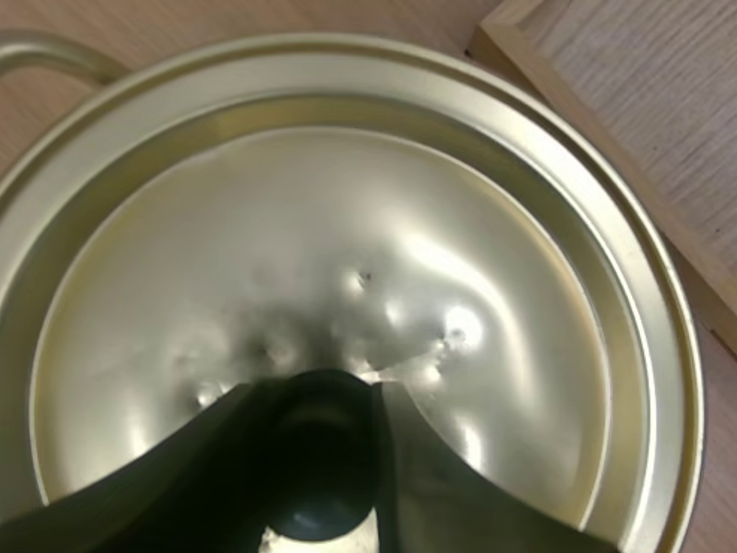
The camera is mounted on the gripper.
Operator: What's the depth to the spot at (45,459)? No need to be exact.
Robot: About 0.14 m.
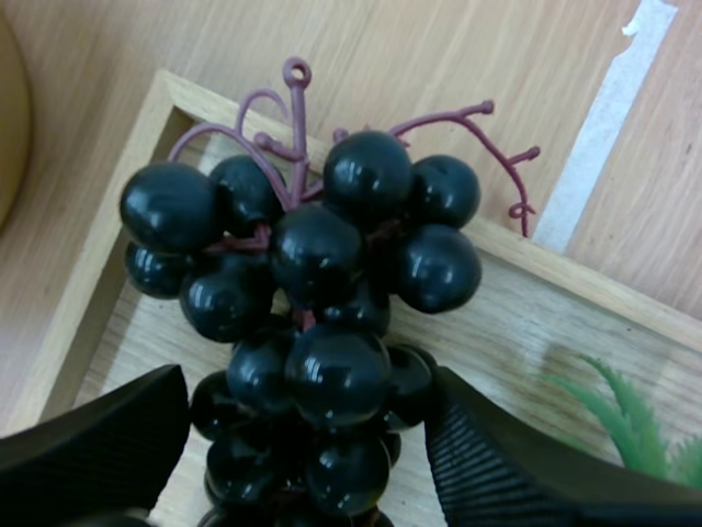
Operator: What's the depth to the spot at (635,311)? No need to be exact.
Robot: About 0.12 m.
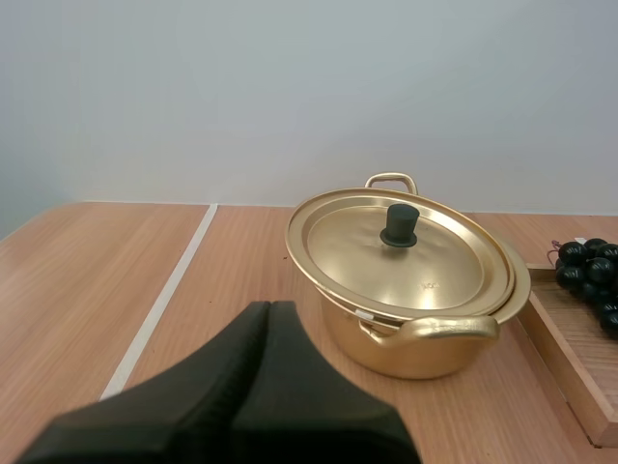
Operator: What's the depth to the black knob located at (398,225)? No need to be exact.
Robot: About 0.27 m.
